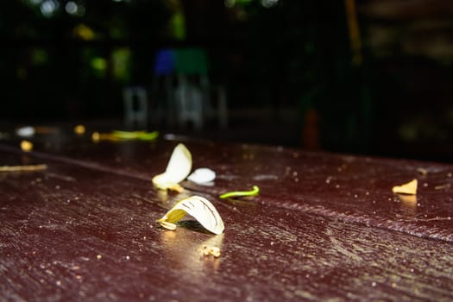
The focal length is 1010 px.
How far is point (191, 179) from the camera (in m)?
0.513
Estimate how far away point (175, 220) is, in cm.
41.4
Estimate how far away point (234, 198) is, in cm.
47.2
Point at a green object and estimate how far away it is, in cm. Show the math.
Location: (135, 135)
Edge pixels: (111, 134), (158, 135)
Span in pixels = √((158 - 111)² + (135 - 134)²) = 47 px
Physical span ≈ 3.6 cm
Distance = focal length × physical span / span in pixels = 1010 × 3.6 / 47 = 77.4 cm
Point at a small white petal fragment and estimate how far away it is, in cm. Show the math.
Location: (196, 212)
Edge pixels: (158, 219), (221, 218)
Span in pixels = √((221 - 158)² + (219 - 218)²) = 63 px
Physical span ≈ 2.5 cm
Distance = focal length × physical span / span in pixels = 1010 × 2.5 / 63 = 40.1 cm
